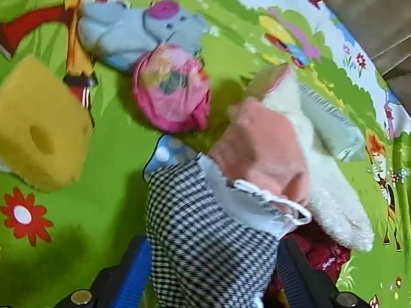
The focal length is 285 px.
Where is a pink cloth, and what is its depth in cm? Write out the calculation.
Location: (258, 145)
Opposite edges: (254, 184), (287, 118)
Apparent size = sqrt((287 - 254)**2 + (184 - 118)**2) = 74 px
Physical size ~ 5.0 cm
Distance = focal length * physical size / apparent size = 285 * 5.0 / 74 = 19.3 cm
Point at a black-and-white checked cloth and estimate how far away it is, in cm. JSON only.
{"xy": [213, 265], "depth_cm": 13.9}
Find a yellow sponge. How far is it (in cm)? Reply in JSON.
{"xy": [32, 126], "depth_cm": 11.8}
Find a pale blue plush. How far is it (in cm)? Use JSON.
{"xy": [134, 33], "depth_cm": 20.8}
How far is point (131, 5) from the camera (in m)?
0.247
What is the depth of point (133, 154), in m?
0.201
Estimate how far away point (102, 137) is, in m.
0.190
